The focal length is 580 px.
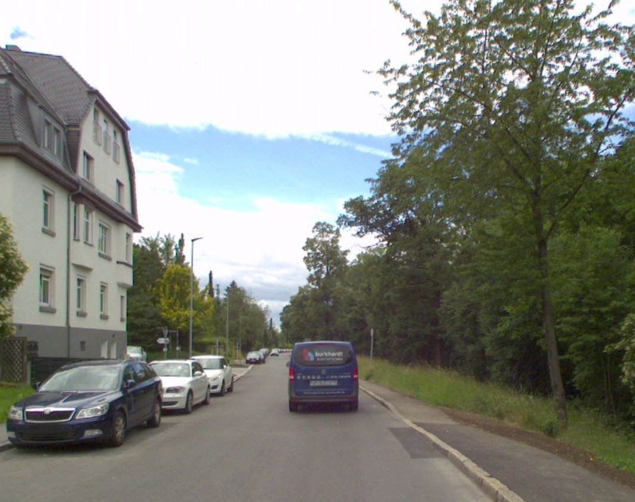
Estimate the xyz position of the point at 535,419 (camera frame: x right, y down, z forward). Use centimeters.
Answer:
(596, 448, 1499)

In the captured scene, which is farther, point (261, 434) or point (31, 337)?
point (31, 337)

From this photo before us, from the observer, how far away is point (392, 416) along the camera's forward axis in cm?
1356

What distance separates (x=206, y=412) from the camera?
14874mm

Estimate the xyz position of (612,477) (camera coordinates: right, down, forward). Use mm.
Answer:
(3452, 2577, 6274)

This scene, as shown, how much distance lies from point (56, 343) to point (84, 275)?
4648 millimetres

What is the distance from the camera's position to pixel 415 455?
824 cm

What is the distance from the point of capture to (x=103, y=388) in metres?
10.1

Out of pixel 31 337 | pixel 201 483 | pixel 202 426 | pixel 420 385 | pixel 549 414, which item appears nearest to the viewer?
pixel 201 483

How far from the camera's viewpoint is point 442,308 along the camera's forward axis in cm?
3835

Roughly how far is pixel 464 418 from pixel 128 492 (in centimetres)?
931

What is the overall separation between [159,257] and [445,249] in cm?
2971

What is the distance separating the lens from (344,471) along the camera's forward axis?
7.09 metres

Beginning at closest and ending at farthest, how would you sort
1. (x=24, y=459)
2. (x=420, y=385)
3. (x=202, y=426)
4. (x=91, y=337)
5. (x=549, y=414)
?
(x=24, y=459), (x=202, y=426), (x=549, y=414), (x=420, y=385), (x=91, y=337)

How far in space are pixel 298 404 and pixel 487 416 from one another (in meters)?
4.95

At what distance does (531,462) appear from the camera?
23.3ft

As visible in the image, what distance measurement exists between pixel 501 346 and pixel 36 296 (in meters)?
21.1

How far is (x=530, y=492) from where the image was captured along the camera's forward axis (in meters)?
5.33

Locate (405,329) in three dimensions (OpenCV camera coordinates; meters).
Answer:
(7.40, 6.39, 47.20)

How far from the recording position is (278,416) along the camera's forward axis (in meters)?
13.6

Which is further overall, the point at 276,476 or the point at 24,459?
the point at 24,459

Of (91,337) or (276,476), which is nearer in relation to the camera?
(276,476)

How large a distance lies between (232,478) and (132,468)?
1684 mm
